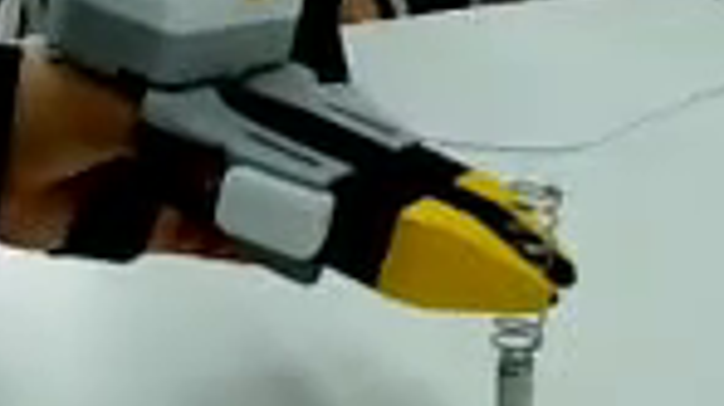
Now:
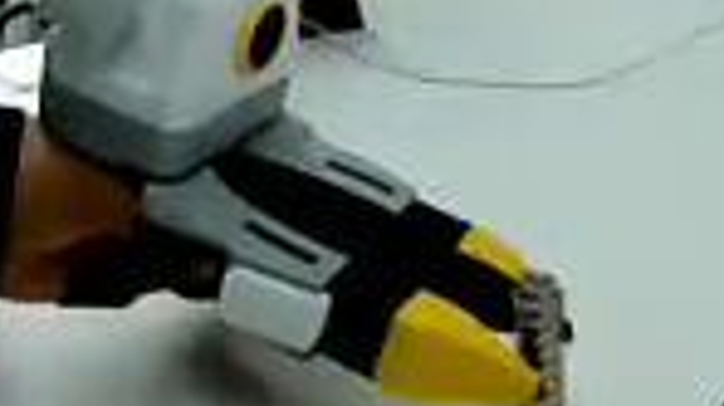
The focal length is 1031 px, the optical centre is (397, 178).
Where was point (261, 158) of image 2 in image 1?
moved
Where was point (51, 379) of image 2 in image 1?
out of view
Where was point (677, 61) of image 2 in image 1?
[659, 129]
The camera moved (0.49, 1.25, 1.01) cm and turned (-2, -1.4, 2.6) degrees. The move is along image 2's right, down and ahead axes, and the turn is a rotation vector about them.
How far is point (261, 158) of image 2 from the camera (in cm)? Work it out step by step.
Match in image 1: it moved, so can't triangulate
Estimated depth ≈ 34.4 cm
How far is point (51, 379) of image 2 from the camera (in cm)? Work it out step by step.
Match in image 1: out of view, so can't triangulate
Estimated depth ≈ 37.5 cm
